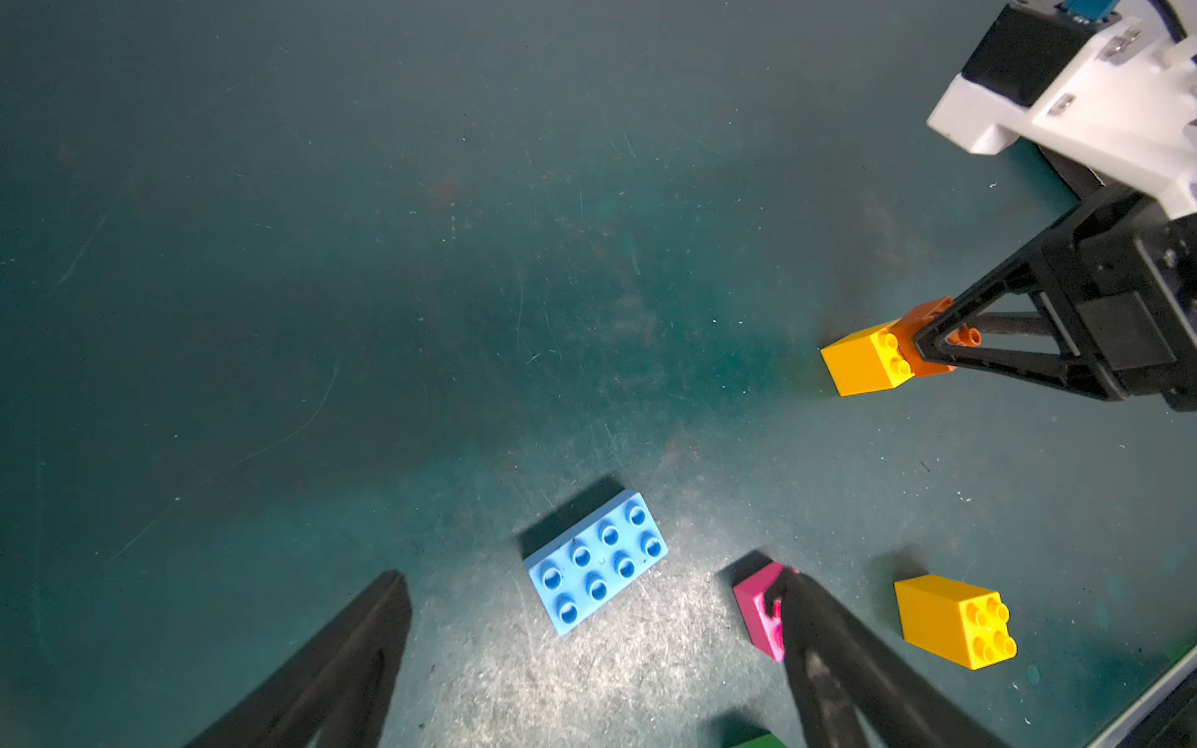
* **spatial distance the yellow brick near [954, 614] to the long blue plastic brick near [608, 549] (cm):** 19.7
* **the long blue plastic brick near [608, 549] major axis length (cm):** 6.1
